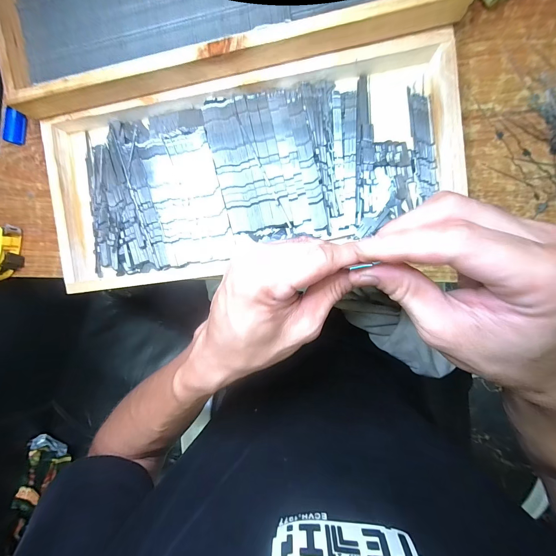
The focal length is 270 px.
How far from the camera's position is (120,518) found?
8.47 inches

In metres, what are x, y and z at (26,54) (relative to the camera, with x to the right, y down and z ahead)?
(-0.261, -0.232, 0.281)

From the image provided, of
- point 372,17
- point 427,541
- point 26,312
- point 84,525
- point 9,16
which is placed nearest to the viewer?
point 427,541

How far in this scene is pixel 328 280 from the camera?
18.3cm

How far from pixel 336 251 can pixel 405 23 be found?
23.4cm

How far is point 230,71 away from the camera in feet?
0.856

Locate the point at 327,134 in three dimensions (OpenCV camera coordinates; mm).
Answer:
(51, -148, 279)

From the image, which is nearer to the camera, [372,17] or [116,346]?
[372,17]

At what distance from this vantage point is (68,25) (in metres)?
0.271

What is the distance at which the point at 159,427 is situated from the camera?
0.251 m

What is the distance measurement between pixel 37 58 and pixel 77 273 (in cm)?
22.6

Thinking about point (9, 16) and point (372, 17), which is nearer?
point (372, 17)

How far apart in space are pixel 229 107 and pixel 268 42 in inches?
2.79

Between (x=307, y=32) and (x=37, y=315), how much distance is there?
85.3 cm

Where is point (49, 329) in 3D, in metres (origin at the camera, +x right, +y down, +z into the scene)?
(-0.623, 0.139, 0.738)

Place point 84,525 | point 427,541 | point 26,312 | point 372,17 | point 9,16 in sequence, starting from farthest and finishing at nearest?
point 26,312
point 9,16
point 372,17
point 84,525
point 427,541

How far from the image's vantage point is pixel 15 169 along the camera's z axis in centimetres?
33.6

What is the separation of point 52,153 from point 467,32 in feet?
1.490

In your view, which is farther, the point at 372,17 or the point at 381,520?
the point at 372,17

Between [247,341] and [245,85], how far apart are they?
0.847 feet

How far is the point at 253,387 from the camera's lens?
0.344 meters

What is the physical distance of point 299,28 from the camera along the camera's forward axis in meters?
0.240

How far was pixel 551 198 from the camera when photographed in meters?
0.276
